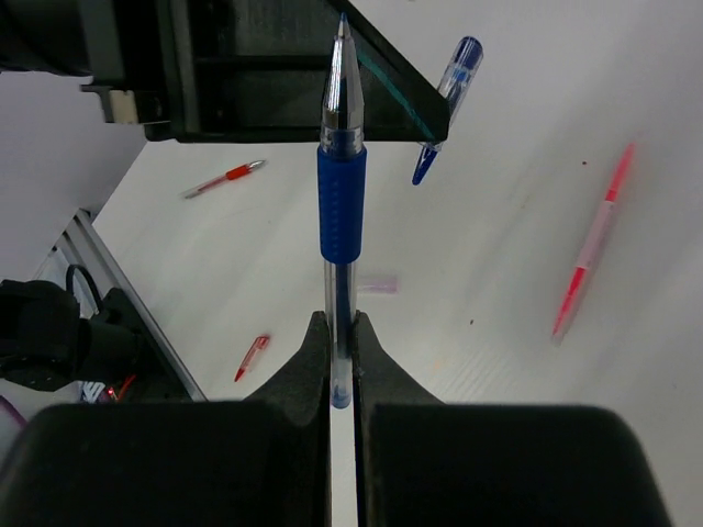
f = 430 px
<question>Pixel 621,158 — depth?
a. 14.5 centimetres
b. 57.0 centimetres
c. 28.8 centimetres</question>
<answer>c.</answer>
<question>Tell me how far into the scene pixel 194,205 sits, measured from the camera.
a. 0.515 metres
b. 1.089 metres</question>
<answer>a.</answer>
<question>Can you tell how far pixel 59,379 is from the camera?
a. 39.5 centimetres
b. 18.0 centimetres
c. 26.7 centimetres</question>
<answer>a.</answer>
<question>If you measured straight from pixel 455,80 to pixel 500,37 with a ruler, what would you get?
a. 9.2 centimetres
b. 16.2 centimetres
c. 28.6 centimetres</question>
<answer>c.</answer>
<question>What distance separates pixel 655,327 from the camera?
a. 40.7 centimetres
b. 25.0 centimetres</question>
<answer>b.</answer>
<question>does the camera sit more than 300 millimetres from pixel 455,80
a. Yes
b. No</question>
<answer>b.</answer>
